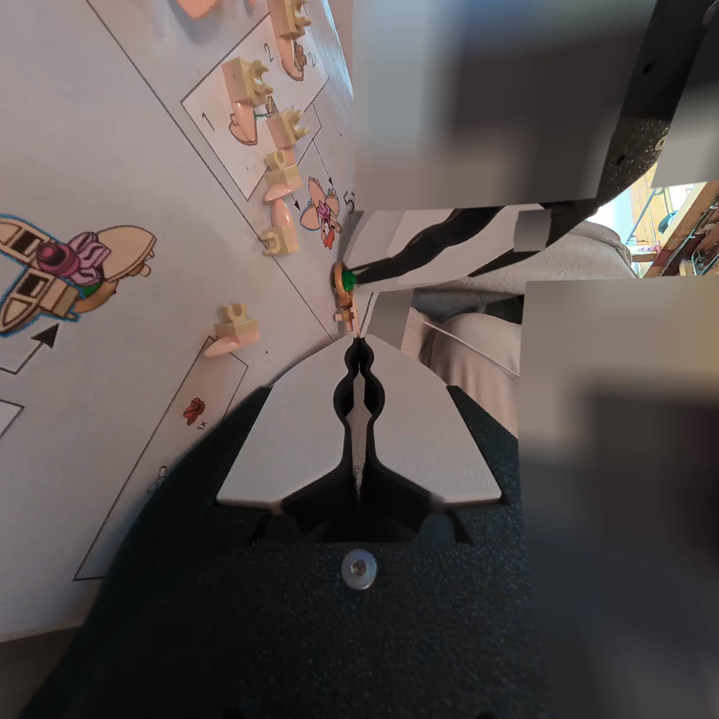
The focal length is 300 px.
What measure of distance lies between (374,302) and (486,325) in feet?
0.670

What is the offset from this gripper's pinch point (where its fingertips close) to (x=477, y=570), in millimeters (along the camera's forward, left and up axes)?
(-95, -19, -43)

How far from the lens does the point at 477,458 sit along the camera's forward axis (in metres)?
0.072

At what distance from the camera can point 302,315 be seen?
0.120m

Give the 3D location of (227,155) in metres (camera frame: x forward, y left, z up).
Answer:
(0.083, 0.036, 0.056)

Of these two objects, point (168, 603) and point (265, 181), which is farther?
point (265, 181)

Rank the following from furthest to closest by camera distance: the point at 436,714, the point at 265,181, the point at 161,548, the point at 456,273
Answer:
the point at 456,273 → the point at 265,181 → the point at 161,548 → the point at 436,714

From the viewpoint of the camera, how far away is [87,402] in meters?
0.058

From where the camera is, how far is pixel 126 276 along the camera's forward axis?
2.46 inches

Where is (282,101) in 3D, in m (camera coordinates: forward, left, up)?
(0.100, 0.026, 0.086)

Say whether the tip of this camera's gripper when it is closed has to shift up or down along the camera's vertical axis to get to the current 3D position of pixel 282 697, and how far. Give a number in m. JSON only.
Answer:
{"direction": "down", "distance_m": 0.051}

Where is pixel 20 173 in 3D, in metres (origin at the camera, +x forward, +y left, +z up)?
(0.048, 0.054, 0.029)

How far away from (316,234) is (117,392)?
91 mm

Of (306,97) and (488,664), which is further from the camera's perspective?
(306,97)

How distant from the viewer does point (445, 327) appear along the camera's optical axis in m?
0.366

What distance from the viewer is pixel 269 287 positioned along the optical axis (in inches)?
4.01

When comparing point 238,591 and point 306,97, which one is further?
point 306,97

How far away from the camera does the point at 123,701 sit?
0.038m

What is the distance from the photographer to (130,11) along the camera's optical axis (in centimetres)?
5.9

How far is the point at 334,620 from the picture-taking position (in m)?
0.044

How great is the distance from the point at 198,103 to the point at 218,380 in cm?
6.9

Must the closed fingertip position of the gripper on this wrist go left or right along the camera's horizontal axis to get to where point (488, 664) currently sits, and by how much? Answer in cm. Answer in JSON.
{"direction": "right", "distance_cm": 1.7}

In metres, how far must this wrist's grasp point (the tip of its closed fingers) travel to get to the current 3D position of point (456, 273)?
0.059

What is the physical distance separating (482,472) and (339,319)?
3.75 inches

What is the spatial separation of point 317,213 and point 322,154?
0.078 ft

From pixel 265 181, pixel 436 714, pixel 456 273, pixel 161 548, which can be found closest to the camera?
pixel 436 714
